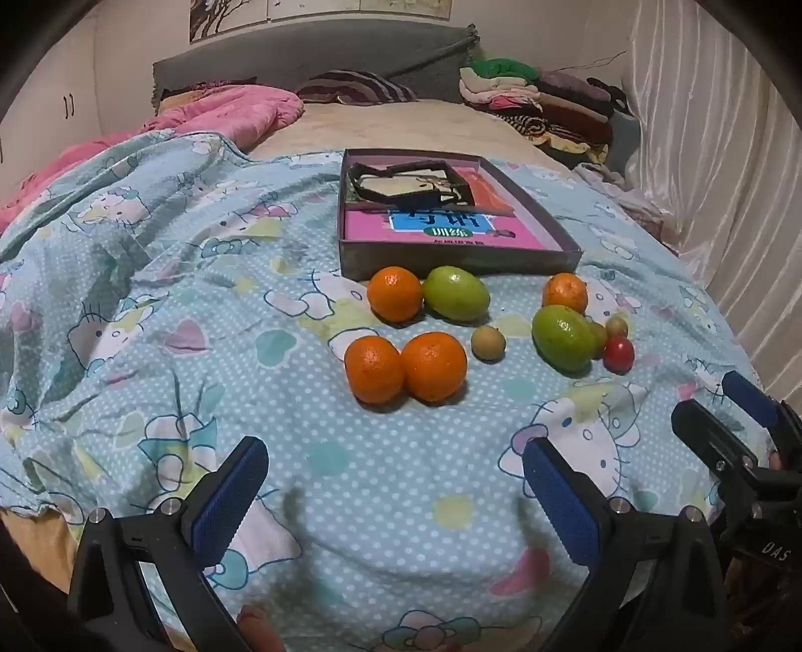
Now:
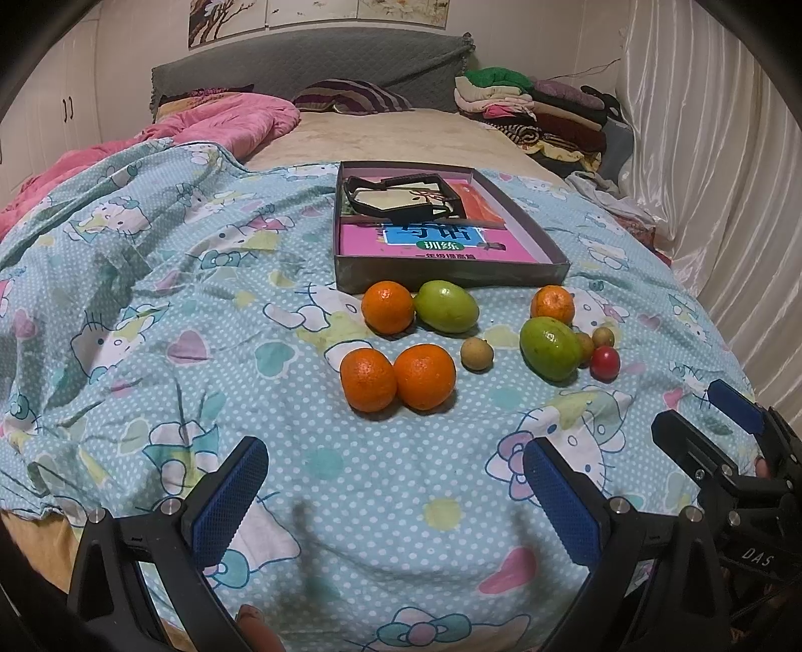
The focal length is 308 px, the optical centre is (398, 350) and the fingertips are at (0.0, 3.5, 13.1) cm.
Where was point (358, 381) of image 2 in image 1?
[363, 371]
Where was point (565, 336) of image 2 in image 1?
[579, 325]
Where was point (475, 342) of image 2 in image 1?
[486, 330]
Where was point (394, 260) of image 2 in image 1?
[401, 245]
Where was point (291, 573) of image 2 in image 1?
[292, 574]
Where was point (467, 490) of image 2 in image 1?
[480, 486]
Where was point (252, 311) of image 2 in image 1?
[253, 298]
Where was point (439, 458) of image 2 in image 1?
[449, 452]
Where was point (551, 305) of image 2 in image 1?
[564, 293]
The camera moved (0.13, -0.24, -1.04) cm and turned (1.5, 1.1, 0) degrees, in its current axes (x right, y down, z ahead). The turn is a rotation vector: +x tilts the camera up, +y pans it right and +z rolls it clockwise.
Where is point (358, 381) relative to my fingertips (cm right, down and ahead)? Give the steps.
Match in image 1: (363, 371)
Lens distortion: small
Corrected for the turn = (363, 371) rotated by (-1.5, -1.1, 0) degrees = (357, 379)
Disparity in y = 379 - 381 = -2 px, too small to triangulate
Depth by eye ≈ 16.7 cm
Right of the camera = (x - centre x) · depth / focal length = (358 - 398) · 16.7 / 308 = -2.2 cm
Down from the camera = (y - centre y) · depth / focal length = (381 - 350) · 16.7 / 308 = 1.7 cm
From the fingertips = (right, down, depth) - fingertips = (-2.2, 1.7, 16.7) - (0.0, 3.5, 13.1) = (-2.2, -1.8, 3.6) cm
Would the fingertips close on that exact spot? no
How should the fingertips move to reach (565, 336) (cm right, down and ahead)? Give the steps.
Match in image 1: (579, 325)
Lens distortion: too large to triangulate
Depth by eye ≈ 20.3 cm
Right of the camera ≈ 12.3 cm
Down from the camera ≈ -1.0 cm
From the fingertips = (right, down, depth) - fingertips = (12.3, -1.0, 20.3) - (0.0, 3.5, 13.1) = (12.3, -4.5, 7.2) cm
Would the fingertips close on that exact spot? no
